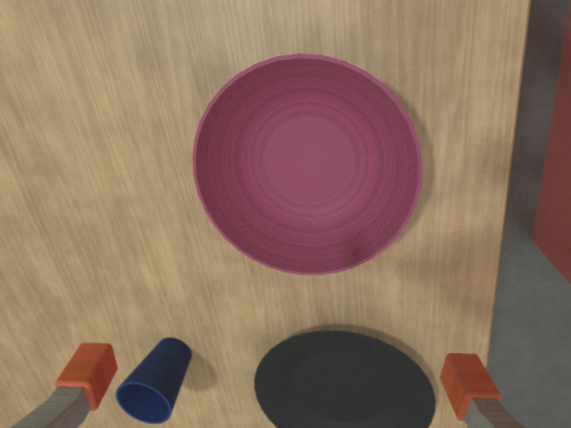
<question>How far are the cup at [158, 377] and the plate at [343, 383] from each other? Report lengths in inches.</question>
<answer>8.6in</answer>
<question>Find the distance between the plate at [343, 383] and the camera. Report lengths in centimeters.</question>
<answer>44.4cm</answer>
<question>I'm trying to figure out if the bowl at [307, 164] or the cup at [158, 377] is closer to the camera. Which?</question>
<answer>The bowl</answer>
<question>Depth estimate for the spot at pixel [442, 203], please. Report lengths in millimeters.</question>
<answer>331mm</answer>
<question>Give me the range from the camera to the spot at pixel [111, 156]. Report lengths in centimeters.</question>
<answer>37.4cm</answer>
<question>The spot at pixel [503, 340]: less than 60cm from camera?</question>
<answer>No</answer>
